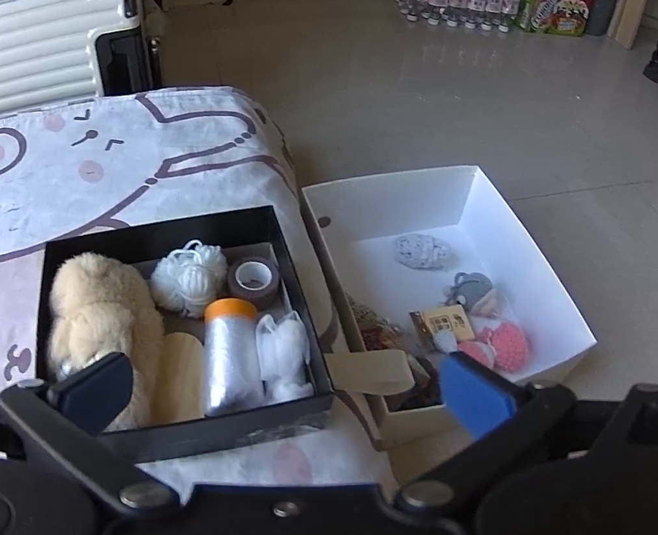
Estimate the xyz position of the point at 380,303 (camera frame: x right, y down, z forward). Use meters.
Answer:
(0.067, 0.046, 0.622)

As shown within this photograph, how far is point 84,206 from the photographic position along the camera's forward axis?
476 millimetres

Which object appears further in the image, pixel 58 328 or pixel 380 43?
pixel 380 43

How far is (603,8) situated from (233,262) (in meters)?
1.725

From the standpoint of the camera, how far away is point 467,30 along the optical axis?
4.306 feet

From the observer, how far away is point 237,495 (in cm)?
5.8

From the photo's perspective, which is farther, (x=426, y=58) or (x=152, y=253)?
(x=426, y=58)

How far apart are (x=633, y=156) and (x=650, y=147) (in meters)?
0.116

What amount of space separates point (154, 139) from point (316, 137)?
14.89 inches

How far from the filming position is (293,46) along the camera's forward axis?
1.126 m

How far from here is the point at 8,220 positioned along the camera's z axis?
1.483ft

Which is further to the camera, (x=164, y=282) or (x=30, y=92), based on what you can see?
(x=30, y=92)

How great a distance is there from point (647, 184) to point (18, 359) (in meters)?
1.147

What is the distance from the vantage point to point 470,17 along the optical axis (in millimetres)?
1286

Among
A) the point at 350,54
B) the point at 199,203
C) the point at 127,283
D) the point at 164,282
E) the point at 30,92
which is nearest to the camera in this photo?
the point at 127,283

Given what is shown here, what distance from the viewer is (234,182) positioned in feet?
1.692

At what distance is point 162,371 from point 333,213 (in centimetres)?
37.2

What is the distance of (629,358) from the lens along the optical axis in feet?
1.977

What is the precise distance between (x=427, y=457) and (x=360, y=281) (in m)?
0.259

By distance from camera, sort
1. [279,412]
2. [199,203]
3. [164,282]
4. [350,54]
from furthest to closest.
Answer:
[350,54]
[199,203]
[164,282]
[279,412]

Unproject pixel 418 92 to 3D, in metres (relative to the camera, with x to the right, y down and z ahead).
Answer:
(0.206, -0.391, 1.022)

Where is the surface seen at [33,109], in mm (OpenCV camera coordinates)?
(-426, -225, 575)

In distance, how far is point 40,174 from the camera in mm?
504
